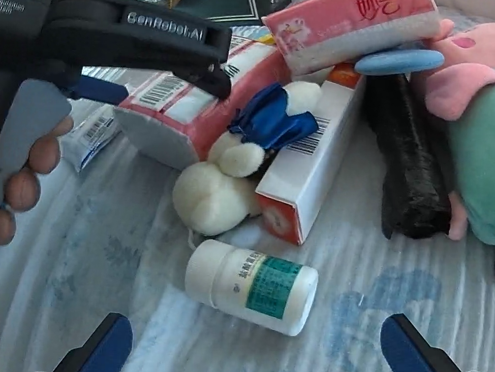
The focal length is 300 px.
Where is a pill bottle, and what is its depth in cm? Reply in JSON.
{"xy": [269, 291], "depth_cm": 13.1}
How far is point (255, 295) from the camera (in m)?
0.13
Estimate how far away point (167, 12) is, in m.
0.10
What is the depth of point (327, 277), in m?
0.16
